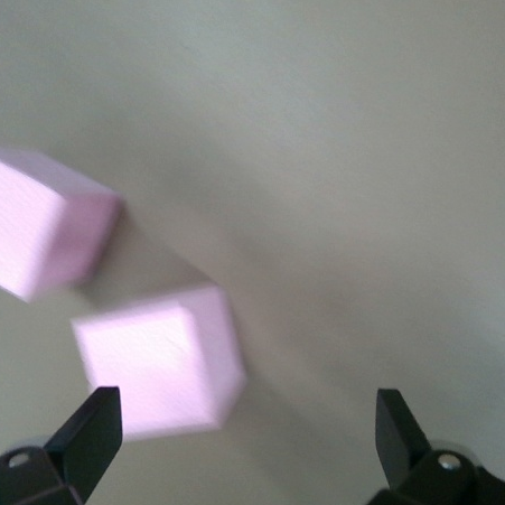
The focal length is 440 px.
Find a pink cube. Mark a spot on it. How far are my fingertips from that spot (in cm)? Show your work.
Where the fingertips would meet: at (248, 413), depth ≈ 16.4 cm
Pink cube: at (166, 349), depth ≈ 21.5 cm
Forward = object depth - fingertip depth = 21.5 - 16.4 = 5.1 cm
Right of the fingertips ≈ -4.4 cm
Down from the fingertips ≈ -1.2 cm
Total distance = √(forward² + right² + down²) = √(5.1² + (-4.4)² + (-1.2)²) = 6.8 cm
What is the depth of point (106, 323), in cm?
21.9
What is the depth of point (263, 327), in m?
0.271
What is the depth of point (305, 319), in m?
0.267
